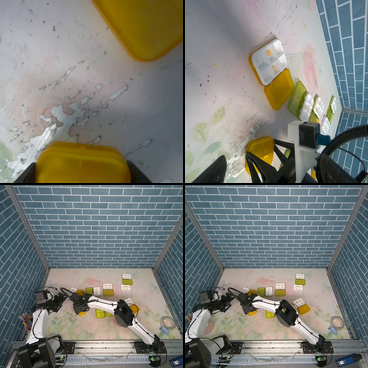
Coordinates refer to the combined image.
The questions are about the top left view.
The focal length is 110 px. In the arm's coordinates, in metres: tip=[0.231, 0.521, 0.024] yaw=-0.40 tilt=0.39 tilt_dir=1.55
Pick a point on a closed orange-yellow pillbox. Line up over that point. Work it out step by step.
Closed orange-yellow pillbox: pixel (82, 171)
Going straight down, the gripper lands at: (78, 165)
Gap right in the image ≈ 0.006 m
Gap up in the image ≈ 0.007 m (as if seen from straight overhead; perspective puts the point's pixel below the landing spot)
Image right, in the arm's axes = (cos(yaw), sin(yaw)) = (cos(-0.40), sin(-0.40)) = (0.921, -0.389)
Image up, in the arm's axes = (-sin(yaw), cos(yaw)) = (0.389, 0.921)
Move = gap right * image right + gap up * image up = 0.006 * (0.921, -0.389) + 0.007 * (0.389, 0.921) = (0.008, 0.004) m
New position = tip + move = (0.231, 0.521) + (0.008, 0.004) = (0.239, 0.525) m
Distance to move = sqrt(0.008^2 + 0.004^2) = 0.009 m
Already lined up (within 0.02 m)? 0.009 < 0.02, so yes
